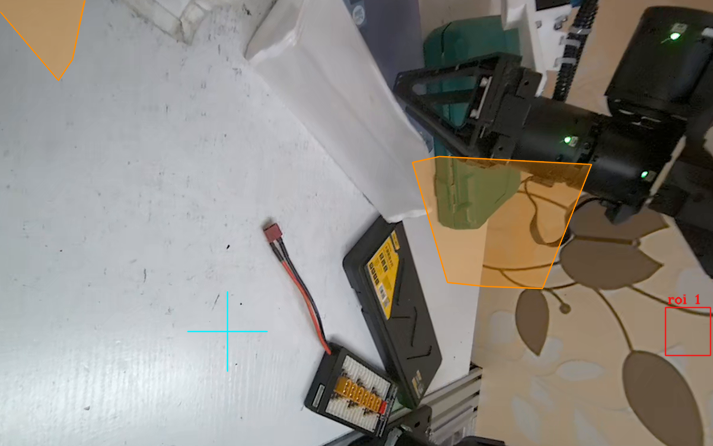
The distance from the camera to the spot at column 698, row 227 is 29.0 centimetres.
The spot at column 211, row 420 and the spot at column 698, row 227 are 38.1 centimetres apart.
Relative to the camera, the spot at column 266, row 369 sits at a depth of 35.0 centimetres.
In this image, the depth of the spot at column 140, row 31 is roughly 25.0 centimetres.
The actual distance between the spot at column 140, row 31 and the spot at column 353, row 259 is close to 26.1 centimetres.
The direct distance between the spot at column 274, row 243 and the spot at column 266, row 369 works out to 10.8 centimetres.
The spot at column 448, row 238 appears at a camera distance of 60.1 centimetres.
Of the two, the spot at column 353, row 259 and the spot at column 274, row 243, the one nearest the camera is the spot at column 274, row 243.
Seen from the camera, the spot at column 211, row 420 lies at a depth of 30.8 centimetres.
